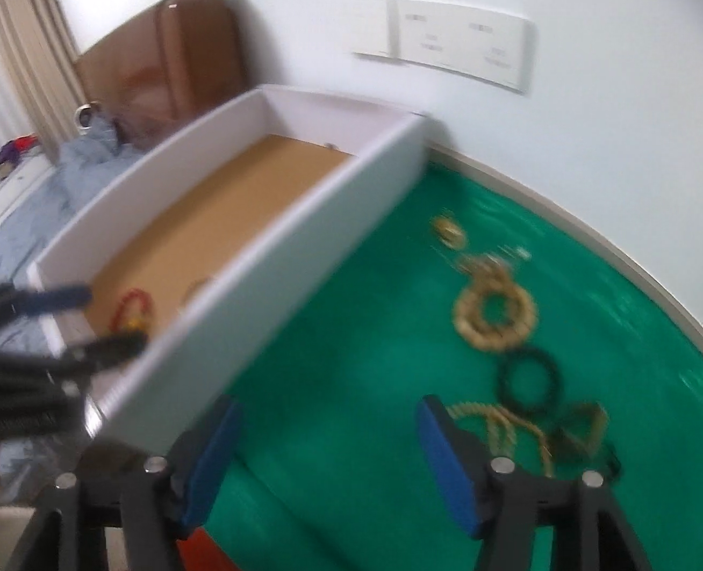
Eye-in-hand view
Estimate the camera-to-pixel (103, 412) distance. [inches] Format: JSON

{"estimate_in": 7}

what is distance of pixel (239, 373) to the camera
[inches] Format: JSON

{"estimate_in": 12}

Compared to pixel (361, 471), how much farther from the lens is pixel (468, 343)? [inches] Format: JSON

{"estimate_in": 2}

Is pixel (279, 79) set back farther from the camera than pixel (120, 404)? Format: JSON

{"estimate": true}

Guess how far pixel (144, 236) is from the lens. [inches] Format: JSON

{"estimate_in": 17}

